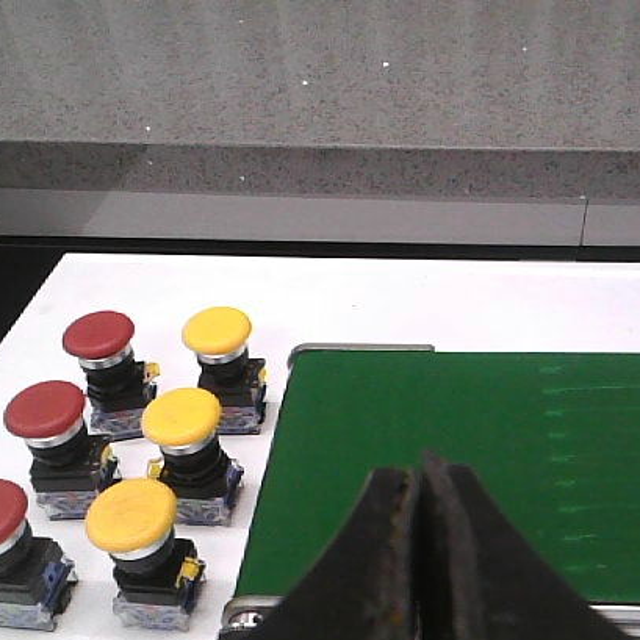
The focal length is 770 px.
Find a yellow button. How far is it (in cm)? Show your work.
Pixel: (130, 515)
Edge pixels: (86, 516), (174, 516)
Apparent span = 174 - 86 = 88 px
Real span ≈ 3.7 cm
Distance = focal length * real span / apparent span = 770 * 3.7 / 88 = 32.4 cm
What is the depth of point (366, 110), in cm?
59.3
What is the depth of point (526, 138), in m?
0.551
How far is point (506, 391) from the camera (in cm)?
39.6
